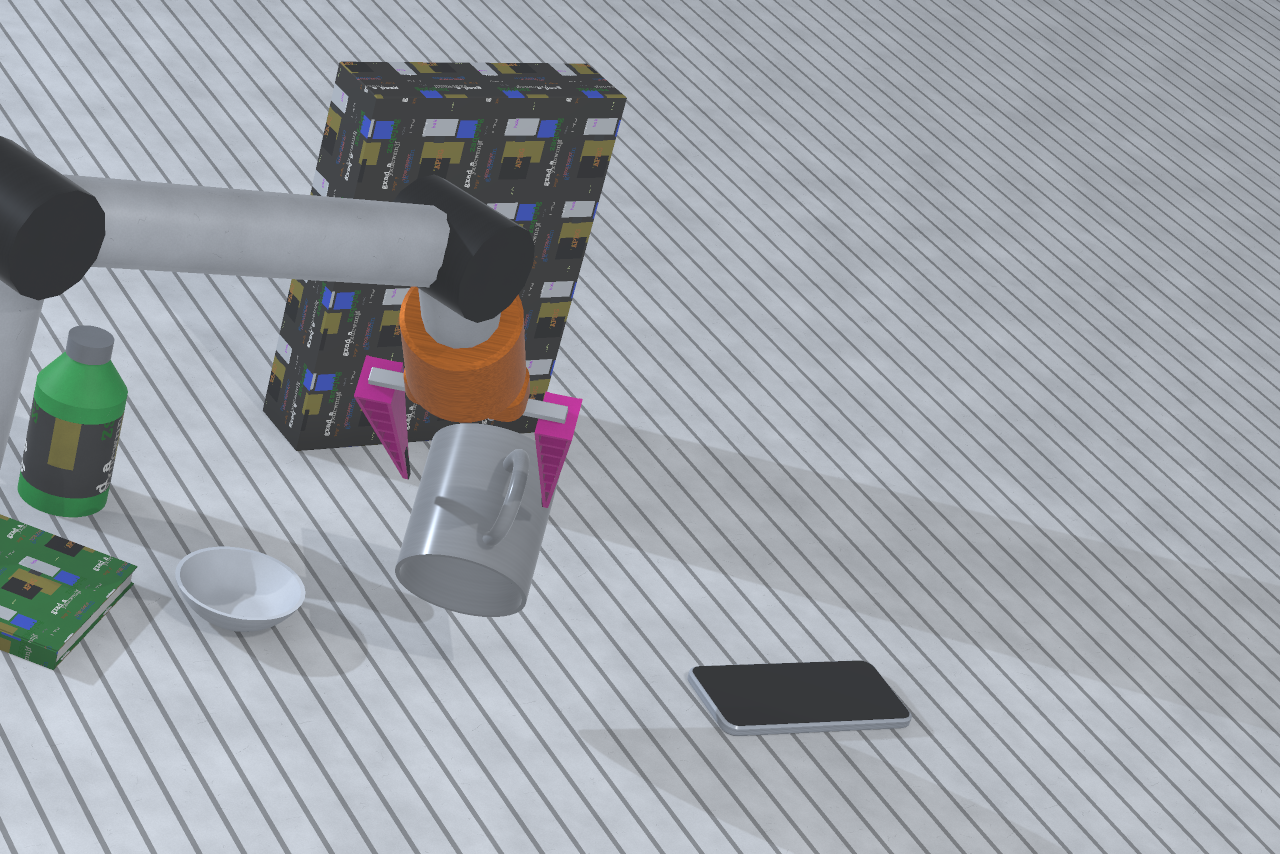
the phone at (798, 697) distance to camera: 6.4ft
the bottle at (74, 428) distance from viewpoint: 6.2ft
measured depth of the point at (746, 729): 6.3ft
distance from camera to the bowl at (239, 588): 6.2ft
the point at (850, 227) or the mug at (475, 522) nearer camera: the mug at (475, 522)
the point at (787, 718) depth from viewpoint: 6.3ft
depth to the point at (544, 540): 6.8ft
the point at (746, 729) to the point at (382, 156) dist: 1.5ft
